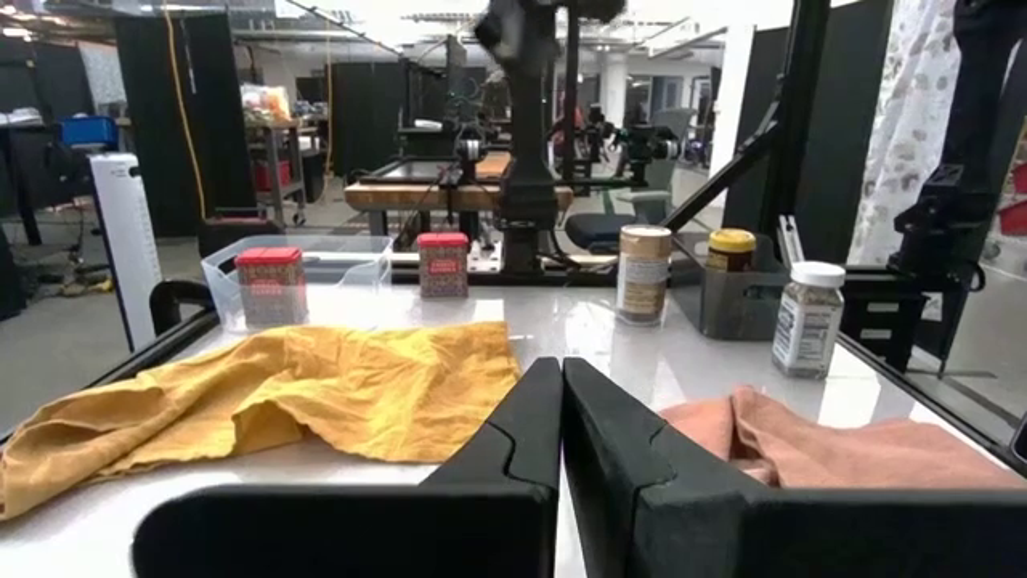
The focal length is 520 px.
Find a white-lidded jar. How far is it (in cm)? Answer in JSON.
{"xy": [811, 297], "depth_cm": 47.7}
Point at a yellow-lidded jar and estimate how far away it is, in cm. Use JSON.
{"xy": [732, 241], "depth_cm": 56.3}
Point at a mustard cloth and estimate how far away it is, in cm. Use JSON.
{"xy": [393, 392], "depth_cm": 45.5}
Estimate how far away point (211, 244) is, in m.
3.449
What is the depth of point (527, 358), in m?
0.544
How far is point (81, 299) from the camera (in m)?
3.103
